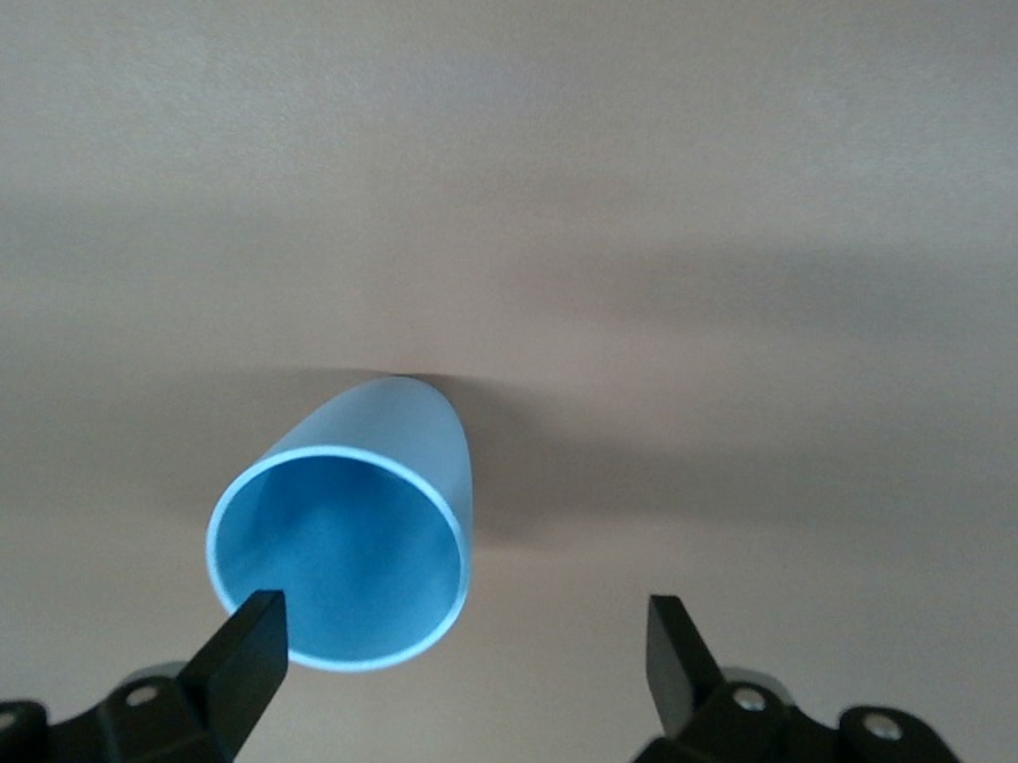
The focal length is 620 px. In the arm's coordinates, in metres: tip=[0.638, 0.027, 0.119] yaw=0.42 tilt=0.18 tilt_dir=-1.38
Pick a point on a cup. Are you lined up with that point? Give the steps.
Cup: pixel (342, 533)
Going straight down, the gripper lands at: (497, 435)
Offset right in the image ≈ -0.062 m
Offset up in the image ≈ -0.025 m
Image right, in the arm's axes = (cos(yaw), sin(yaw)) = (cos(0.42), sin(0.42)) = (0.913, 0.408)
Image up, in the arm's axes = (-sin(yaw), cos(yaw)) = (-0.408, 0.913)
Move = offset right × image right + offset up × image up = -0.062 × (0.913, 0.408) + (-0.025) × (-0.408, 0.913) = (-0.046, -0.048) m
New position = tip + move = (0.638, 0.027) + (-0.046, -0.048) = (0.592, -0.021) m
Distance to move = √((-0.046)² + (-0.048)²) = 0.066 m
Lined up (within 0.02 m)? 0.066 ≥ 0.02, so no
